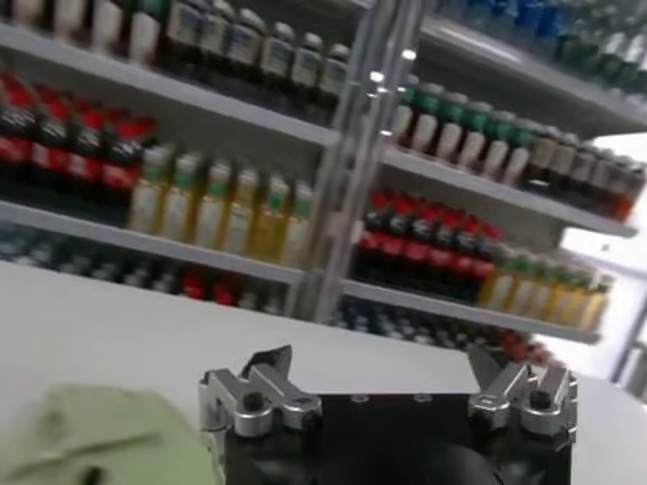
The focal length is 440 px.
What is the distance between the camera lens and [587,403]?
0.640 meters

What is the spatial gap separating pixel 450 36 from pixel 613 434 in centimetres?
96.1

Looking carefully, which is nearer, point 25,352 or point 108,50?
point 25,352

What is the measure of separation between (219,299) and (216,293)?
0.027m

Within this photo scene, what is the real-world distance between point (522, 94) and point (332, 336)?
1152 millimetres

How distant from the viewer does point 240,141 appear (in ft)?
4.411

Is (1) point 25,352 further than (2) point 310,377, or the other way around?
(2) point 310,377

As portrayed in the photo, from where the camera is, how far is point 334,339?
0.608 meters

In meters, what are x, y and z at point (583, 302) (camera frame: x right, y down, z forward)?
(0.804, 0.185, 1.279)

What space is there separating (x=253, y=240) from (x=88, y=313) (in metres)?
0.612

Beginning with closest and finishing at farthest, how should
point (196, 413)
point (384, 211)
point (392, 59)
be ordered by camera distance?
point (196, 413), point (392, 59), point (384, 211)

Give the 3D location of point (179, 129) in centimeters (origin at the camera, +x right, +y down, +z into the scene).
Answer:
(-41.8, -32.9, 131.1)

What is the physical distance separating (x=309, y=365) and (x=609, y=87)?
50.55 inches

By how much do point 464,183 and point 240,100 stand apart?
0.609 meters

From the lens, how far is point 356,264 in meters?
1.151

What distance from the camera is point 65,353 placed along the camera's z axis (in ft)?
1.404

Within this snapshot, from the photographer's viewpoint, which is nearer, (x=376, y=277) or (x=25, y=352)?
(x=25, y=352)

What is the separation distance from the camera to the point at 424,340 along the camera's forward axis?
4.087ft

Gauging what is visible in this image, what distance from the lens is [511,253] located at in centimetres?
121.1

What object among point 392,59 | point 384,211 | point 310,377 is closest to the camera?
point 310,377

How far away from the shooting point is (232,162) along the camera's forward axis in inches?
47.86

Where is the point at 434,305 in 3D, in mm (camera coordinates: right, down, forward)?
(306, 172, 1173)

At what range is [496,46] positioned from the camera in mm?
1129
